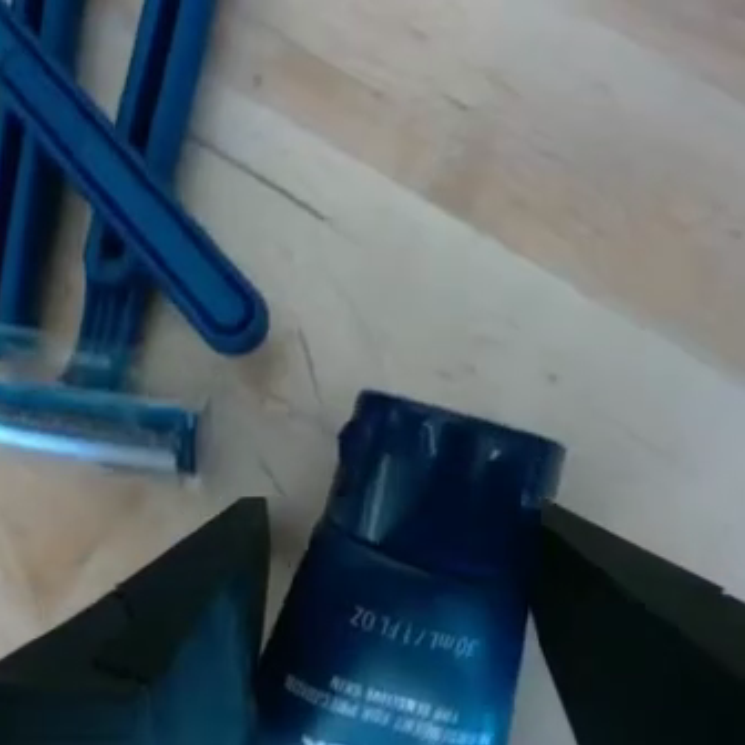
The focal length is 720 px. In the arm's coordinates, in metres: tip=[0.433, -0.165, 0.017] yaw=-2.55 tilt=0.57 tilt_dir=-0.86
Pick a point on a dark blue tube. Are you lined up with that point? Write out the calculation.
Dark blue tube: at (386, 677)
Where the gripper would land: (398, 531)
Gap right in the picture ≈ -0.001 m
Gap up in the picture ≈ -0.018 m
Picture right, in the arm's axes = (cos(yaw), sin(yaw)) = (cos(-2.55), sin(-2.55)) = (-0.830, -0.558)
Picture up, in the arm's axes = (-sin(yaw), cos(yaw)) = (0.558, -0.830)
Move = gap right × picture right + gap up × picture up = -0.001 × (-0.830, -0.558) + (-0.018) × (0.558, -0.830) = (-0.009, 0.015) m
Target = tip + move = (0.433, -0.165) + (-0.009, 0.015) = (0.424, -0.150) m
Distance to move = √((-0.009)² + 0.015²) = 0.017 m
Lined up (within 0.02 m)? 0.017 < 0.02, so yes
